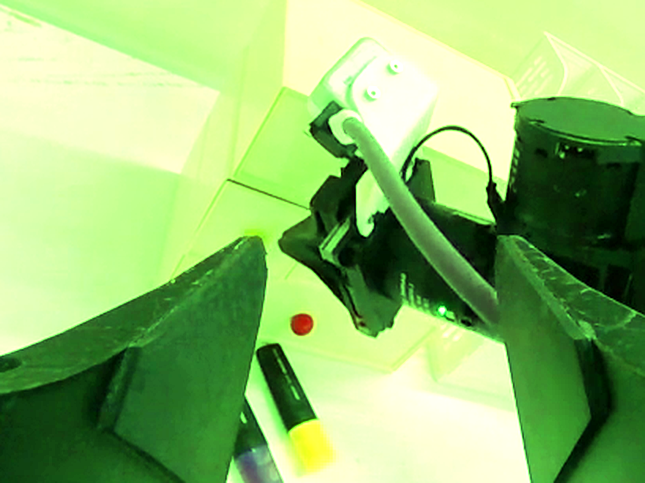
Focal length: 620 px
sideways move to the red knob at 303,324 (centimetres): left by 7.2
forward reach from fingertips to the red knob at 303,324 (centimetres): 14.4
